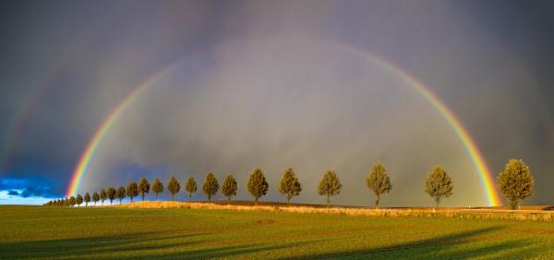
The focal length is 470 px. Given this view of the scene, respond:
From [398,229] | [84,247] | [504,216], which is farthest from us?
[504,216]

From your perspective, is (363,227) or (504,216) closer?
(363,227)

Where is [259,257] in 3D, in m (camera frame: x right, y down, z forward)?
(-1.13, 8.44, 30.92)

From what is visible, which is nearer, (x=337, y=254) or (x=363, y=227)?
(x=337, y=254)

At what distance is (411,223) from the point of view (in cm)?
6619

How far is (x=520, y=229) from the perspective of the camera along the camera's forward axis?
2183 inches

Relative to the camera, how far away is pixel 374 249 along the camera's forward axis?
117ft

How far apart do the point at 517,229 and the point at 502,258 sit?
30968 mm

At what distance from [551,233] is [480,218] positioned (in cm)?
2879

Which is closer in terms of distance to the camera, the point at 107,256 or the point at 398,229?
the point at 107,256

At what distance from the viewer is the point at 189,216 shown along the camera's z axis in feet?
259

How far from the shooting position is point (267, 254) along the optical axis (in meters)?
32.2

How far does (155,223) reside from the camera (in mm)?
64312

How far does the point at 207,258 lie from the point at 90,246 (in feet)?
44.3

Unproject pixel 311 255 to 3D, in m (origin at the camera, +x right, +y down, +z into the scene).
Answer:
(2.35, 8.54, 31.73)

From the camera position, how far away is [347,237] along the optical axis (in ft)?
149

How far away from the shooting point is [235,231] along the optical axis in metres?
51.9

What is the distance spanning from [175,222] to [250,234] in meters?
21.1

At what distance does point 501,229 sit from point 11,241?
2070 inches

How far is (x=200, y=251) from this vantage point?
1364 inches

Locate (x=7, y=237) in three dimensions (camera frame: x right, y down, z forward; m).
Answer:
(-25.92, 10.31, 44.94)

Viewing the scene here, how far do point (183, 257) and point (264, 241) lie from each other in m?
11.2

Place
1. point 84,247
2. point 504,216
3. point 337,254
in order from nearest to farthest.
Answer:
1. point 337,254
2. point 84,247
3. point 504,216
